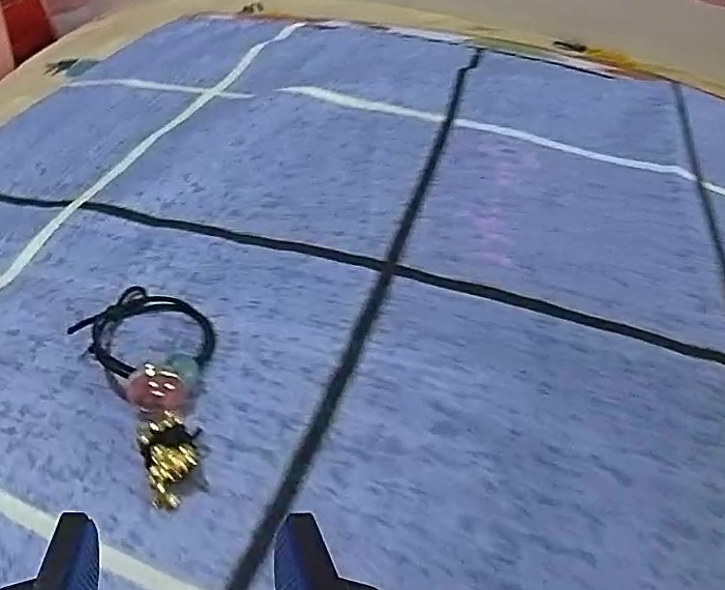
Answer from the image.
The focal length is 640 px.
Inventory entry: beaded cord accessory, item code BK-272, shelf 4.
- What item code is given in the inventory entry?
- The item code is BK-272.
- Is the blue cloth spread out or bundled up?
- The blue cloth is spread out.
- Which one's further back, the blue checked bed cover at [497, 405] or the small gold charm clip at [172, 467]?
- The blue checked bed cover
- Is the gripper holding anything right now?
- No, there is nothing between the gripper's two tips.
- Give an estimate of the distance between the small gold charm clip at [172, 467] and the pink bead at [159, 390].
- 1.2 inches
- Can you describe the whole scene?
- A blue cloth with black and pale lines crossing it is spread over a surface. On the left lies a black cord loop with a pink bead, a greenish bead and a cluster of shiny gold pieces. Two dark gripper tips show at the bottom edge.
